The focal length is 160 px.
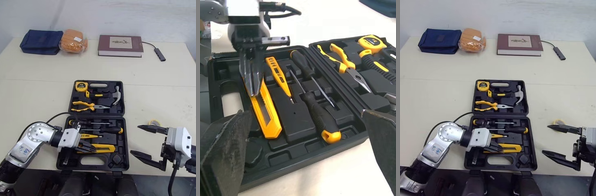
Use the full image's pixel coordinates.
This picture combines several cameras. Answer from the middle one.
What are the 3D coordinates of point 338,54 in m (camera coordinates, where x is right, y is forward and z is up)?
(0.084, 0.330, 0.090)

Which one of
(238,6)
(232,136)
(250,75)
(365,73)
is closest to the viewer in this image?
(232,136)

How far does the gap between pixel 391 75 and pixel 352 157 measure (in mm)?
167

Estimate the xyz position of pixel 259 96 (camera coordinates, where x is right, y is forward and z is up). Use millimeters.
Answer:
(-55, 230, 2)

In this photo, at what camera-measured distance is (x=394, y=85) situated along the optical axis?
0.855 feet

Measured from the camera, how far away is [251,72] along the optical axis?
22.4cm

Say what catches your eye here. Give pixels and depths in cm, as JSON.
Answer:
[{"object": "yellow knife", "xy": [268, 118], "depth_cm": 20.6}]

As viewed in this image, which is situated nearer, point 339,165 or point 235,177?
point 235,177

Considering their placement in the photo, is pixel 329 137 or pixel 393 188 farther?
pixel 329 137

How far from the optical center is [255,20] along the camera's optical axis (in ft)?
0.634

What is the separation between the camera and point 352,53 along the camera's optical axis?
328mm

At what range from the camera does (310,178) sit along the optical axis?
0.177 metres

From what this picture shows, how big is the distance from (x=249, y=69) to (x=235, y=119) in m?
0.162

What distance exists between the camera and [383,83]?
0.261 m

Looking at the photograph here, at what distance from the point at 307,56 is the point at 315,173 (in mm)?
213

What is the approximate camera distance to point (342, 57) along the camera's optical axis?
0.314 m

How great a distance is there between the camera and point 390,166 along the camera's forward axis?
72mm

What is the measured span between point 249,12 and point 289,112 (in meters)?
0.130
